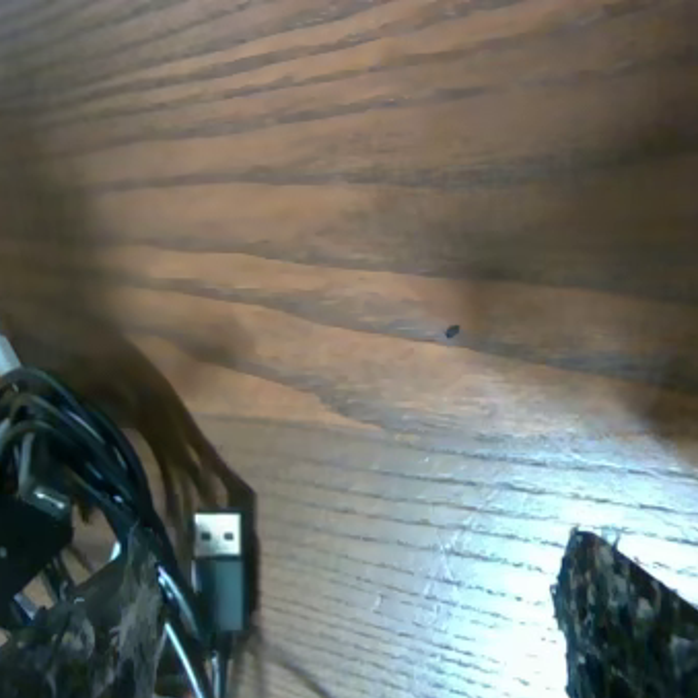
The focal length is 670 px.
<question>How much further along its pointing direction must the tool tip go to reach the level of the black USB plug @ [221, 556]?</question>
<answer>approximately 6.7 centimetres</answer>
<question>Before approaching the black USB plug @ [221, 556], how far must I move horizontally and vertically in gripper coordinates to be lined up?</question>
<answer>3.2 centimetres to the left, 4.7 centimetres down</answer>
